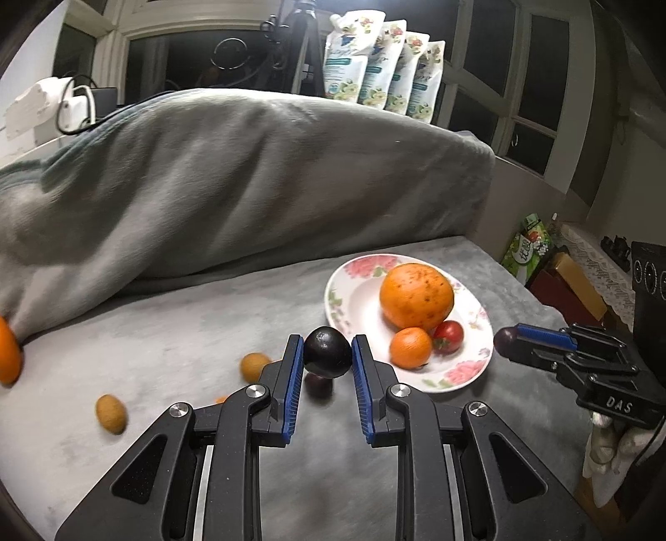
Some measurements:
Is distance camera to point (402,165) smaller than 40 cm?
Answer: Yes.
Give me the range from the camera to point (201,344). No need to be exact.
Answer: I'd say 20 cm.
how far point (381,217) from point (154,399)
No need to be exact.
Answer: About 34 cm.
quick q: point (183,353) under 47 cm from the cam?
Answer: Yes.
